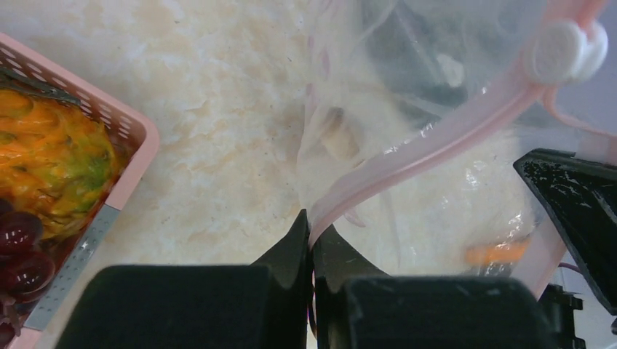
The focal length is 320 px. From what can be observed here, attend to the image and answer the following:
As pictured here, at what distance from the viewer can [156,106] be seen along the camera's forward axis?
0.995 ft

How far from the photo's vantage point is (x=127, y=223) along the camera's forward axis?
28.2cm

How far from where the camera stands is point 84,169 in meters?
0.195

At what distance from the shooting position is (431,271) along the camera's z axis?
48.5cm

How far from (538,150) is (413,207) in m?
0.320

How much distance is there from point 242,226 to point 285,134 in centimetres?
11.8

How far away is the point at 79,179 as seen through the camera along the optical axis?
0.192 m

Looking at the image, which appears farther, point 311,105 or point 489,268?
point 489,268

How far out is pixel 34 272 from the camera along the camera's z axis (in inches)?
5.95

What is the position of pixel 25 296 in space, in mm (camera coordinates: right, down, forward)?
(-141, 60, 153)

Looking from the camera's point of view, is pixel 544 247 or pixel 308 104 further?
pixel 308 104

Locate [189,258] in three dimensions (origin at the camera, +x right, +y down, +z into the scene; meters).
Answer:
(-0.121, 0.082, 0.306)

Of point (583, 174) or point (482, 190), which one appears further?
point (482, 190)

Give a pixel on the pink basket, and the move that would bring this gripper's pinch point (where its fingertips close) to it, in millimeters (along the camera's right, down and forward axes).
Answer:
[108,116], offset (-147, -61, 74)

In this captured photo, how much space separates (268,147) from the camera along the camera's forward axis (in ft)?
1.184

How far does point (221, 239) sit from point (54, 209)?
6.23 inches

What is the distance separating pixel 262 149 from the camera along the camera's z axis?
0.357m

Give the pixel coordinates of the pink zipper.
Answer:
[429,142]

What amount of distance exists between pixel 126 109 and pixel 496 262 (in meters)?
0.580
